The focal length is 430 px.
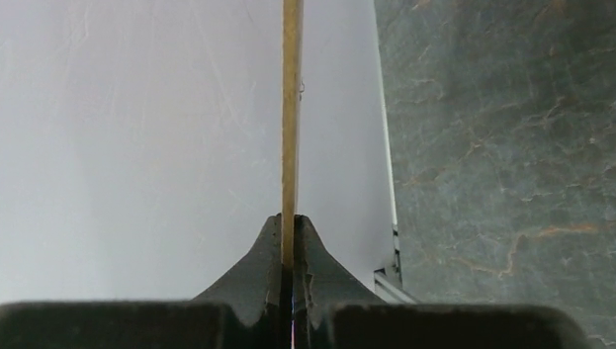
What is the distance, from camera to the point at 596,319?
12.72 inches

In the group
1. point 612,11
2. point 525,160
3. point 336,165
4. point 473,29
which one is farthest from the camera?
point 336,165

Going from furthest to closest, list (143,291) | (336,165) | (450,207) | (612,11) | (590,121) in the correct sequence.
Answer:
(336,165), (143,291), (450,207), (590,121), (612,11)

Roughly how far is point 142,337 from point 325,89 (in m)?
0.612

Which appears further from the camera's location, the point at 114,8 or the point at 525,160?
the point at 114,8

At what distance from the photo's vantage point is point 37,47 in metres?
0.502

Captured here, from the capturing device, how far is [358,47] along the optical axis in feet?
2.077

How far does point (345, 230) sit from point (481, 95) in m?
0.334

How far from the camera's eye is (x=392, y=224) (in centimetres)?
68.3

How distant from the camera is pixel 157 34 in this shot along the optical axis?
543 mm

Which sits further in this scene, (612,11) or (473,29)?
(473,29)

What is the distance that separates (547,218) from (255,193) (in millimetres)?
379

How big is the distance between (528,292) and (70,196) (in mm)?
529

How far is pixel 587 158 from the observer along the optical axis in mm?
307

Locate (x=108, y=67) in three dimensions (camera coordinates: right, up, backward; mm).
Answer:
(-253, 135, -530)

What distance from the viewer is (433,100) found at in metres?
0.466

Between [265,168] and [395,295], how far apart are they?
0.268m

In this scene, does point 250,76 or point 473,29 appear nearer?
point 473,29

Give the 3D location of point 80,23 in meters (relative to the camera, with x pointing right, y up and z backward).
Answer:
(-0.279, 0.186, -0.513)

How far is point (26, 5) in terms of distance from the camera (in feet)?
1.614

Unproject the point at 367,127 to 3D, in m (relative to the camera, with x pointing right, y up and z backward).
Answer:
(0.090, 0.072, -0.657)

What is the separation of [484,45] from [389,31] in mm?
167

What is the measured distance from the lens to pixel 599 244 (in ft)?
1.017
